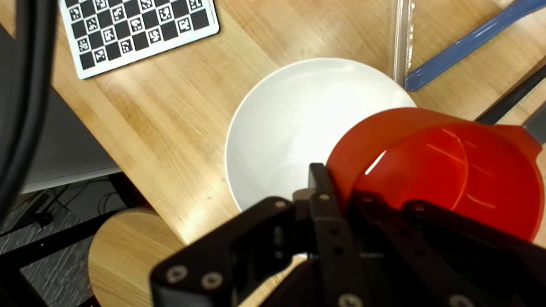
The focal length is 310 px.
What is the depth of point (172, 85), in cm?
37.5
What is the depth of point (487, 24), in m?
0.287
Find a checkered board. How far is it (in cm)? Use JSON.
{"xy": [120, 30], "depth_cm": 37.7}
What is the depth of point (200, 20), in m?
0.351
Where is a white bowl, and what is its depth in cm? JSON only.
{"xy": [304, 105], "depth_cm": 30.9}
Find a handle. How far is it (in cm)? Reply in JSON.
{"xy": [495, 24], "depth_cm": 28.5}
